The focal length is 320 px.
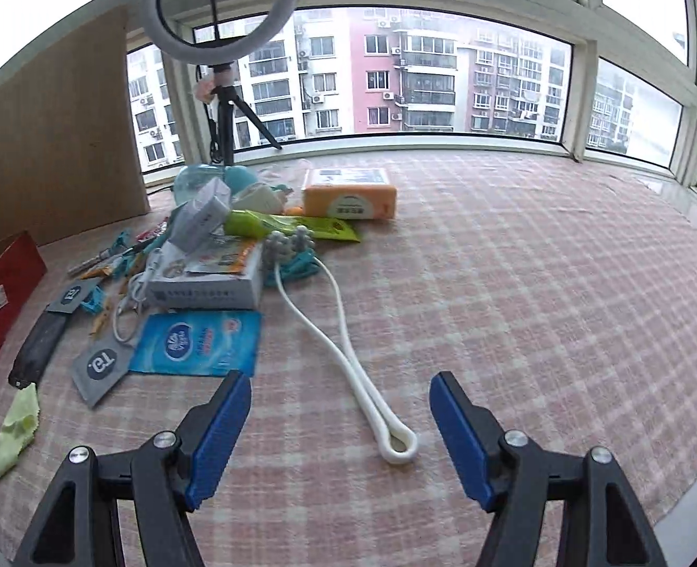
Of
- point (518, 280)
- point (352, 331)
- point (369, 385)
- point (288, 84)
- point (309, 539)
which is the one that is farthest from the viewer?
point (288, 84)

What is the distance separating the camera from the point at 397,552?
13.6 centimetres

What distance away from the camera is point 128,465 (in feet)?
0.20

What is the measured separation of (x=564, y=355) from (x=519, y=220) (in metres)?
0.23

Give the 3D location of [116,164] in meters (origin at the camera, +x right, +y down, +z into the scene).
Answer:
(-0.398, -0.208, 0.419)

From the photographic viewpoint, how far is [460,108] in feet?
1.93

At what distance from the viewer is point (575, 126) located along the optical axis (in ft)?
1.91

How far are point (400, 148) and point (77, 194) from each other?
64.1cm

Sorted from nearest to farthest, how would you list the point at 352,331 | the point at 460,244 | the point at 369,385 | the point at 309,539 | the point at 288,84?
the point at 309,539
the point at 369,385
the point at 352,331
the point at 460,244
the point at 288,84

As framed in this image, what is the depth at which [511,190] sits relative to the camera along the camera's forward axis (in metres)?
0.47

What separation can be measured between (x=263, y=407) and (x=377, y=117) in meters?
0.58

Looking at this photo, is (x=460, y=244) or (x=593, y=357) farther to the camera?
(x=460, y=244)

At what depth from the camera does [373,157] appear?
57.3 centimetres

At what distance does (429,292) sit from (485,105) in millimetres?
545

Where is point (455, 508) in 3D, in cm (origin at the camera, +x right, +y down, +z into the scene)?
(6.7, 13.7, 15.4)

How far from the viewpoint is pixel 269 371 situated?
238 millimetres

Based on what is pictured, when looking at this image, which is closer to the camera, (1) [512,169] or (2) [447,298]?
(2) [447,298]

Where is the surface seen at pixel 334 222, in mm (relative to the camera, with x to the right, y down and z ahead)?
(-16, -71, 370)

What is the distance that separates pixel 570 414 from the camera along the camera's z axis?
7.43 inches

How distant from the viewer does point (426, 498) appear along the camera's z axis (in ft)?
0.53

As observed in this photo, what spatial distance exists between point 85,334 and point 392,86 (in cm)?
65.2

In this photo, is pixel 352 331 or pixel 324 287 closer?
pixel 352 331

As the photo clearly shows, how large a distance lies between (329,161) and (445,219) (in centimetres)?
27.3
